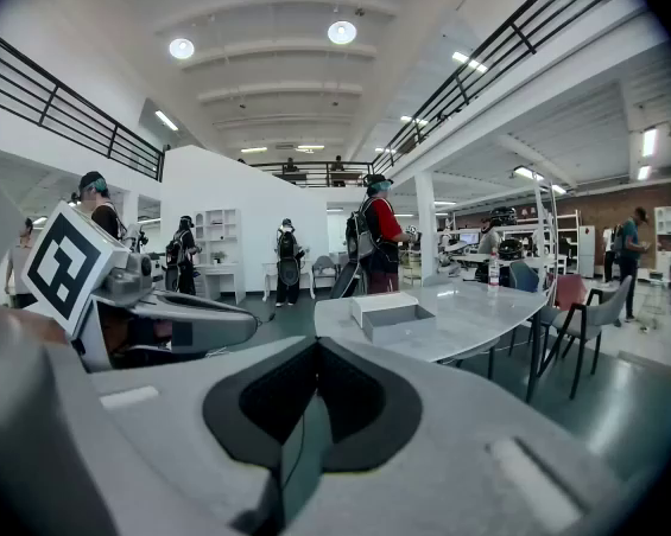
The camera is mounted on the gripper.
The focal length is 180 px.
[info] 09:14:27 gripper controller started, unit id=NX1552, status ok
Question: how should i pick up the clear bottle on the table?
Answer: grip it gently around the middle and keep it upright so it doesn't get squashed or tip over.

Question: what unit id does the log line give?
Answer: NX1552

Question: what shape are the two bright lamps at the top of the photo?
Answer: they look round.

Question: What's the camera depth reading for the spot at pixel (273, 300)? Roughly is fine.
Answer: 3.3 metres

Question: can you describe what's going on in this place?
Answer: it's a big, bright indoor space with white walls, a railed upper level and lights on the ceiling. several people are standing around, some wearing backpacks and headgear, near tables, chairs and shelves. part of a grey gripper fills the foreground.

